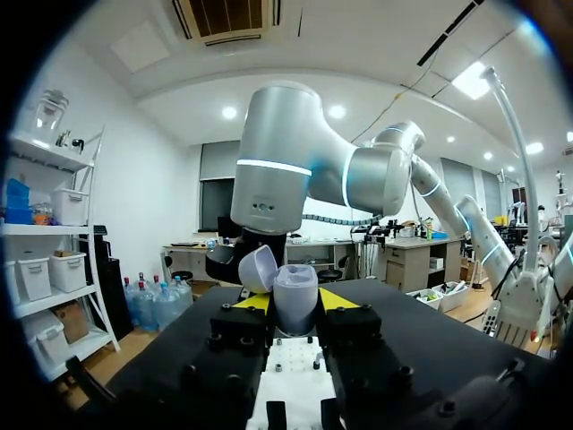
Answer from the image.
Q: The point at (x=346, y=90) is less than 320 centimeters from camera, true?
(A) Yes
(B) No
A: A
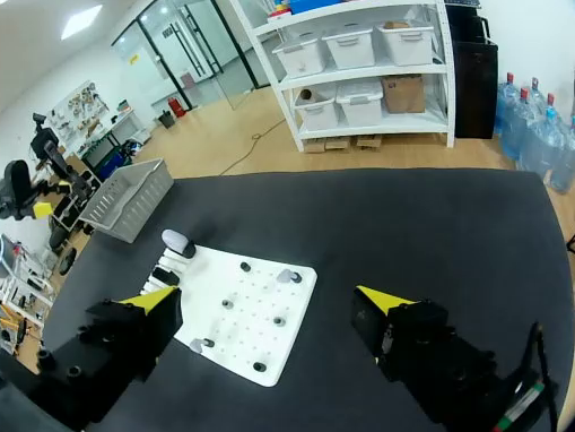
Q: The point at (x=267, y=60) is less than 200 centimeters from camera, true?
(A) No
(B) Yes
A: B
